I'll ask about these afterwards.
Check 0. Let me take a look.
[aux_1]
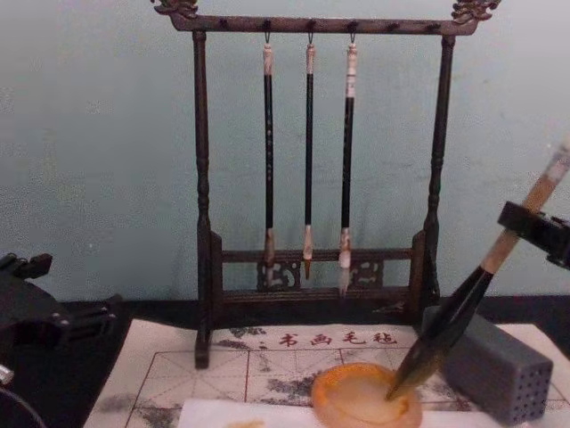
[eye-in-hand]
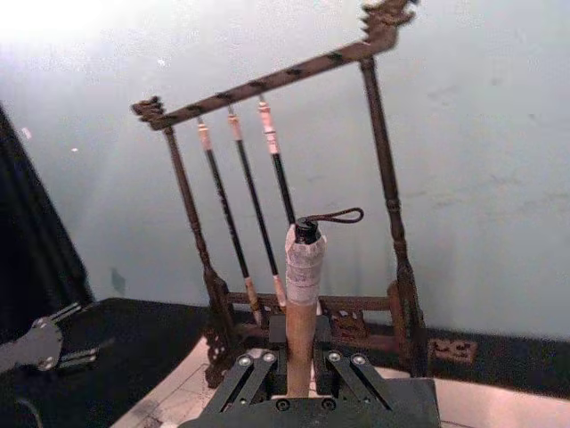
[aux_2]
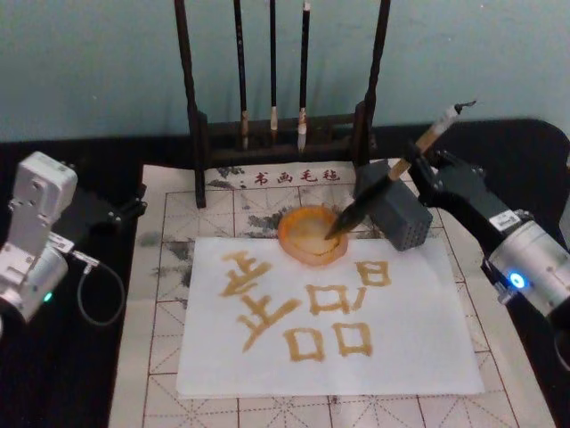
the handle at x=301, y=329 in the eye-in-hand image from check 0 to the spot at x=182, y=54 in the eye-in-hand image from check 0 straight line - 50.7 cm
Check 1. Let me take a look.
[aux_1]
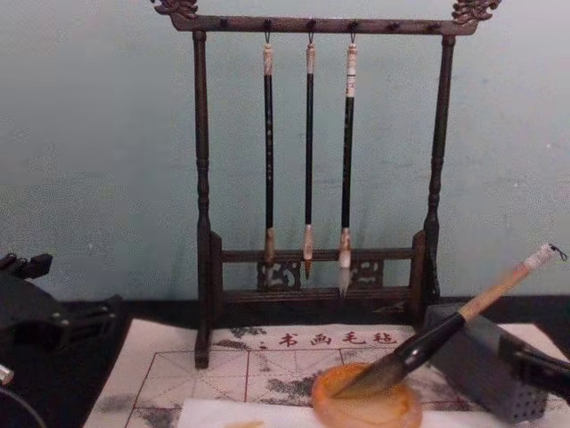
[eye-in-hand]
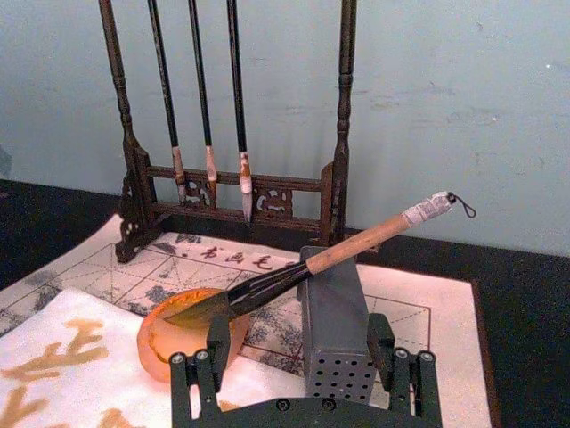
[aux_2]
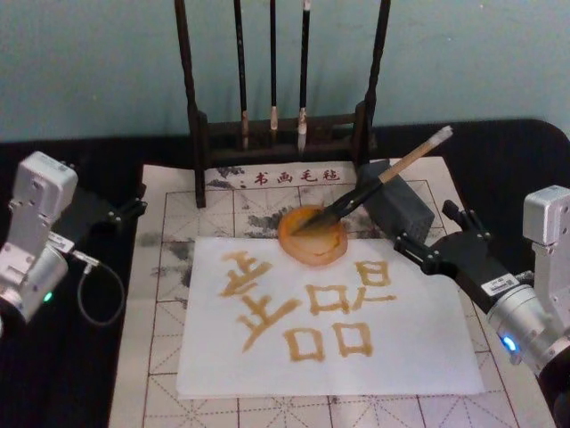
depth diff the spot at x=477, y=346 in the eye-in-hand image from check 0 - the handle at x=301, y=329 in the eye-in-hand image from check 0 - 26.1 cm
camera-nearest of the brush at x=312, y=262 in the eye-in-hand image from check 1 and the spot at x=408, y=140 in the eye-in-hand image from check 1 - the brush at x=312, y=262 in the eye-in-hand image from check 1
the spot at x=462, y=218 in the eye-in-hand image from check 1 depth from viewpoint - 43.6 cm
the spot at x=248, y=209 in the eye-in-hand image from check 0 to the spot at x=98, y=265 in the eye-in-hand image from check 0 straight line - 55.6 cm
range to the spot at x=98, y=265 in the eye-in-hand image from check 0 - 90.0 cm
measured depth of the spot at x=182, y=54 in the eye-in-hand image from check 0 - 52.6 cm
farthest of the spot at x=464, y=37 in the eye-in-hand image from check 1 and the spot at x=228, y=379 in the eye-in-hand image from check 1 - the spot at x=464, y=37 in the eye-in-hand image from check 1
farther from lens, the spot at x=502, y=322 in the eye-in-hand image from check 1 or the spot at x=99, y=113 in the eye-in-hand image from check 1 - the spot at x=99, y=113 in the eye-in-hand image from check 1
